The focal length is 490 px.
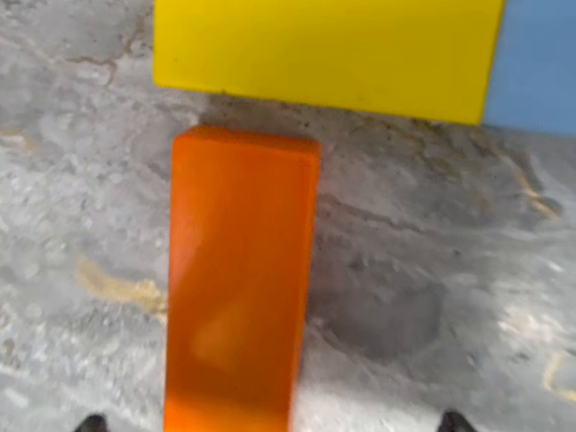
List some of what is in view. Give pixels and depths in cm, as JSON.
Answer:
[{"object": "yellow block", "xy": [330, 12], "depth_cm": 8.3}]

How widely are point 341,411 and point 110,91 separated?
0.090 metres

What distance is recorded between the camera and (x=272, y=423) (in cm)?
11.2

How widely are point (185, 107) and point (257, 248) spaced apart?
0.114 ft

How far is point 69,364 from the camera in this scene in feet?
0.444

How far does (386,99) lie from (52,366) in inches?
4.39

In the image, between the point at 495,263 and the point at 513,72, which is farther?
the point at 495,263

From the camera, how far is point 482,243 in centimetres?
10.7

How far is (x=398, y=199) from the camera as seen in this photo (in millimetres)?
107

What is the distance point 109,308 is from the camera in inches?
5.05

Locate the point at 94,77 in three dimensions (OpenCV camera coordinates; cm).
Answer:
(-4.5, -3.0, 11.1)

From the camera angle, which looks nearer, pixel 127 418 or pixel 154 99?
pixel 154 99

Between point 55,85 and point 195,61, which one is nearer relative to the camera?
point 195,61

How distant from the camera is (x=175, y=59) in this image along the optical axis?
91 mm

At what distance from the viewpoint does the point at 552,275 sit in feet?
0.349

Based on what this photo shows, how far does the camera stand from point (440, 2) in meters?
0.080

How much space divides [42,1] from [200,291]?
2.81 inches

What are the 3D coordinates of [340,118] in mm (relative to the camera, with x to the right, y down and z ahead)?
(11, -20, 104)
